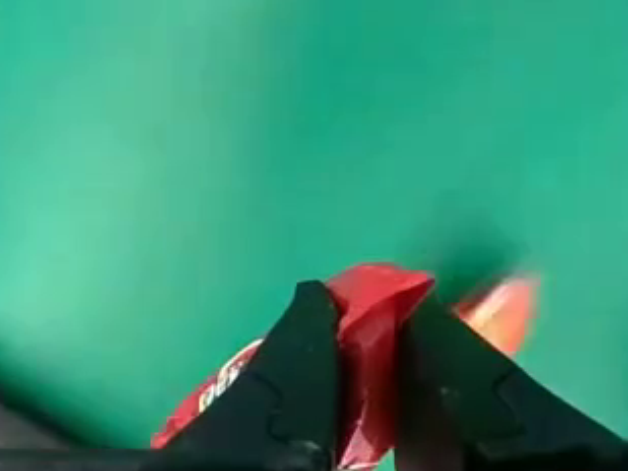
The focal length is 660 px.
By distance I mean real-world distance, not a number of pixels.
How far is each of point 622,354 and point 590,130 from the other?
9.0cm

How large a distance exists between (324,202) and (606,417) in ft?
0.47

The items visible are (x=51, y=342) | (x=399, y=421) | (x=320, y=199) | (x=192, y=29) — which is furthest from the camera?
(x=51, y=342)

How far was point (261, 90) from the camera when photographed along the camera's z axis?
0.21 metres

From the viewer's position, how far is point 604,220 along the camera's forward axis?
0.773ft

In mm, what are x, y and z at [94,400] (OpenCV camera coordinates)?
(-89, 66, 262)

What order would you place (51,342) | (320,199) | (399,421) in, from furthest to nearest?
(51,342), (320,199), (399,421)

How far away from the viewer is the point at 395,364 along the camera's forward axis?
84 millimetres

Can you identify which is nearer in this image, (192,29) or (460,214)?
(192,29)

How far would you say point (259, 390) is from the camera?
70 mm

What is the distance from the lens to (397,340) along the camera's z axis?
86 millimetres

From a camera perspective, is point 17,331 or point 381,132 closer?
point 381,132

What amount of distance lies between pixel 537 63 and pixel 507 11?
0.02 m

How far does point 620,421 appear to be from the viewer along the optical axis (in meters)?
0.27

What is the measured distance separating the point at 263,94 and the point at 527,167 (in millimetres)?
93

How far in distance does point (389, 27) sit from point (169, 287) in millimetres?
120

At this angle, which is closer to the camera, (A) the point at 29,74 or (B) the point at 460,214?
(A) the point at 29,74

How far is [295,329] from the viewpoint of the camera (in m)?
0.09

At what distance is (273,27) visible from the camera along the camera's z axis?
0.21 m

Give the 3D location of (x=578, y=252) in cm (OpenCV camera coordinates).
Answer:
(9.3, 0.6, 24.0)

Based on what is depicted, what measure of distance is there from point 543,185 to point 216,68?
118 millimetres

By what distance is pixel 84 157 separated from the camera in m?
0.22

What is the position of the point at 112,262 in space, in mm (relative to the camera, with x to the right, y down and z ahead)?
(-74, 10, 238)
